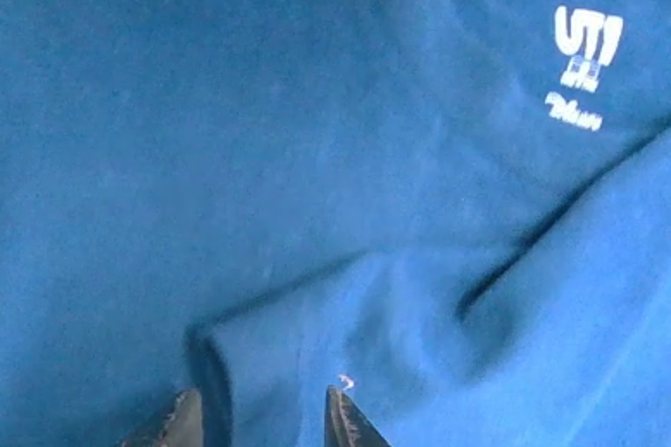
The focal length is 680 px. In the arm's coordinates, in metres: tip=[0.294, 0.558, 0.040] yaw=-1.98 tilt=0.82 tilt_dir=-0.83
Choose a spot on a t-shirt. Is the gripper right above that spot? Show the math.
T-shirt: at (61, 169)
Where the gripper would land: (242, 394)
Offset right in the picture ≈ -0.038 m
Offset up in the picture ≈ 0.051 m
Picture right, in the arm's axes = (cos(yaw), sin(yaw)) = (cos(-1.98), sin(-1.98)) = (-0.398, -0.917)
Picture up, in the arm's axes = (-sin(yaw), cos(yaw)) = (0.917, -0.398)
Move = offset right * picture right + offset up * picture up = -0.038 * (-0.398, -0.917) + 0.051 * (0.917, -0.398) = (0.062, 0.015) m
Target = tip + move = (0.294, 0.558) + (0.062, 0.015) = (0.356, 0.573) m
Length of the move = sqrt(0.062^2 + 0.015^2) = 0.064 m
Lined up (within 0.02 m)? 0.064 >= 0.02, so no
